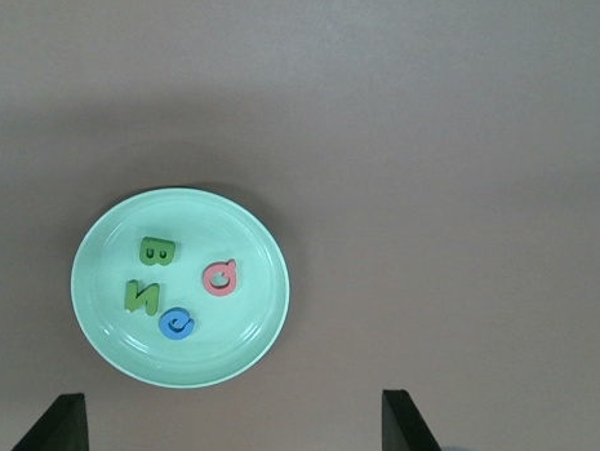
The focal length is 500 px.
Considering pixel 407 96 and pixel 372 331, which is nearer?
pixel 407 96

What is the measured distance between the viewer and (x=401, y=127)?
452 millimetres

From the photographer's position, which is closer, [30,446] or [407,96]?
[30,446]

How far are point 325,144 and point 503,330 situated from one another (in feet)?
0.878

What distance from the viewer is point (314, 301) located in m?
0.493

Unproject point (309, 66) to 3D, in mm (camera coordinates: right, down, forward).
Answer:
(7, -137, 429)

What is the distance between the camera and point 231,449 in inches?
20.98

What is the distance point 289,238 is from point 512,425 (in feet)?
1.078

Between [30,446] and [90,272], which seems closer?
[30,446]

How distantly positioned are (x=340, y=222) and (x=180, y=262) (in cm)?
15.5

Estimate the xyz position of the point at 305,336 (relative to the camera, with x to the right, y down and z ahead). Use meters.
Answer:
(0.004, 0.111, 0.503)

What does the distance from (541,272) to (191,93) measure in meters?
0.377

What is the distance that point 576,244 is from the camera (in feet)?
1.651

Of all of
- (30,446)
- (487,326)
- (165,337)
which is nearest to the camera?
(30,446)

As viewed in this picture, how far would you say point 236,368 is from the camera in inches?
18.88

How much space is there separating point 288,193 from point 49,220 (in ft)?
0.724

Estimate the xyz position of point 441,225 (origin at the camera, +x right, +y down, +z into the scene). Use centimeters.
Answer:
(13.4, 0.0, 48.3)

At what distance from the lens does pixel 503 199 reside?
48.2 centimetres

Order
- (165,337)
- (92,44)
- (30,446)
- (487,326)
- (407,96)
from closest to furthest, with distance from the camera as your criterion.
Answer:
(30,446)
(92,44)
(407,96)
(165,337)
(487,326)

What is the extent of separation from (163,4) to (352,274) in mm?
295

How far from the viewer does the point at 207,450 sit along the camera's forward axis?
53.0cm

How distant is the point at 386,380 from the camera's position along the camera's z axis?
52.7 centimetres

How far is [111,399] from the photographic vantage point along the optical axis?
50.2 cm
